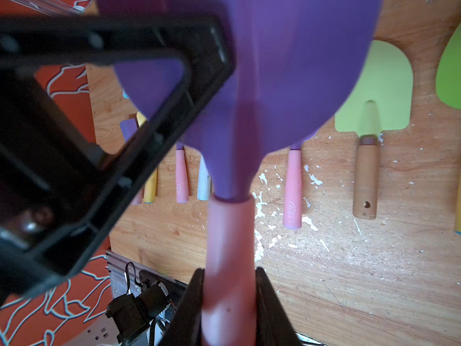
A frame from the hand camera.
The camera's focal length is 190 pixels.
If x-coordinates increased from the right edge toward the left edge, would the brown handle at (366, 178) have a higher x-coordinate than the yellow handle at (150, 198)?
No
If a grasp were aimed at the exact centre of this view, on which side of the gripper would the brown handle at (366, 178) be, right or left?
Right
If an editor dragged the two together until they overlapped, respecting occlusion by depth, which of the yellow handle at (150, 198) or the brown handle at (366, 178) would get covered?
The yellow handle
